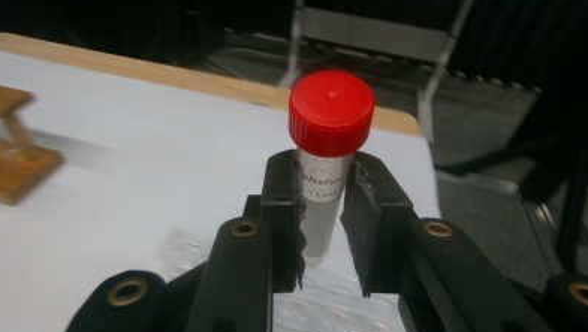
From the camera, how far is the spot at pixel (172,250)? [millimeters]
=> Roughly 284 millimeters from the viewpoint.
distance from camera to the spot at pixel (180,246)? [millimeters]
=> Depth: 289 millimeters.
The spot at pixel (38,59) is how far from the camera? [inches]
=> Roughly 21.3 inches.
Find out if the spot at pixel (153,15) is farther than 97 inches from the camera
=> no
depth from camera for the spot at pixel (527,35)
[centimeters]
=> About 184.3 centimeters.
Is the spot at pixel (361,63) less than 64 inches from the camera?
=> no
